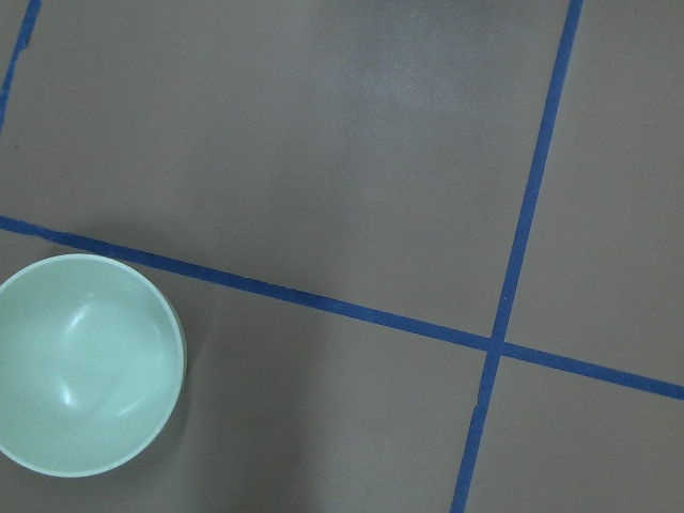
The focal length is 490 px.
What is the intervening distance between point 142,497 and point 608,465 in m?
0.330

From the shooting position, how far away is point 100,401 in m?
0.340

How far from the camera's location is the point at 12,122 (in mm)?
365

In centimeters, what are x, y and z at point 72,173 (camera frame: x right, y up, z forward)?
(-19.9, 6.0, 36.2)

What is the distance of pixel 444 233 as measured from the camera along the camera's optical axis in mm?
359

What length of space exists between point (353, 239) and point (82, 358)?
8.12 inches

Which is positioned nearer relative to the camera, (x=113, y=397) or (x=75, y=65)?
(x=113, y=397)

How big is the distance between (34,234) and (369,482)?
0.984ft

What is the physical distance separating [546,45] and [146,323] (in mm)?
354

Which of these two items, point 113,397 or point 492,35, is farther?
point 492,35

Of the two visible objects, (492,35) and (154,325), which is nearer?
(154,325)

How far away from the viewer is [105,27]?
36.9cm

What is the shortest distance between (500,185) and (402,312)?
117 millimetres

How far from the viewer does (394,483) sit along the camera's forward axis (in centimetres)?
34.8

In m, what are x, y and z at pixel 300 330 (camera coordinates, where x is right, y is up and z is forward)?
(-0.030, -0.054, 0.355)

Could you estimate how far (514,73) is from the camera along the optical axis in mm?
367

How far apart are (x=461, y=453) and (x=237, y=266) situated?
207mm

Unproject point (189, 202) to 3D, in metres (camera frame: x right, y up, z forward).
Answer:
(-0.112, 0.038, 0.360)

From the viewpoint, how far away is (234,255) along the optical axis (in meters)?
0.358

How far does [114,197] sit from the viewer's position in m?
0.361

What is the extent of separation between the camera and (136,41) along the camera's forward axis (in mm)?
369
